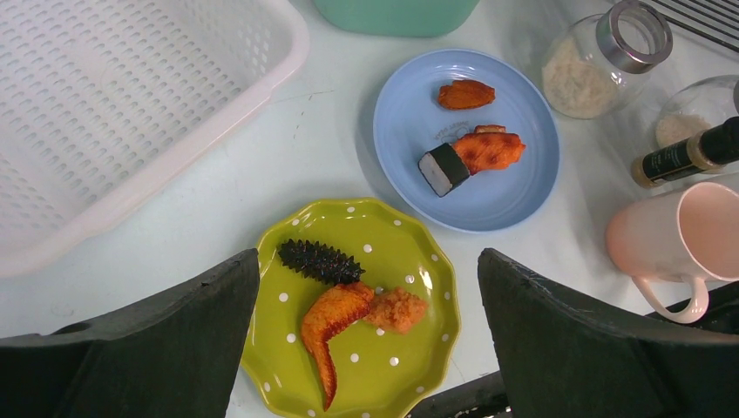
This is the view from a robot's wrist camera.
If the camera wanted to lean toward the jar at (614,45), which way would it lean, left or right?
Right
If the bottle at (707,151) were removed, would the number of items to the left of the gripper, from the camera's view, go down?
No
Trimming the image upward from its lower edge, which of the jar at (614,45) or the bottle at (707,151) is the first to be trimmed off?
The bottle
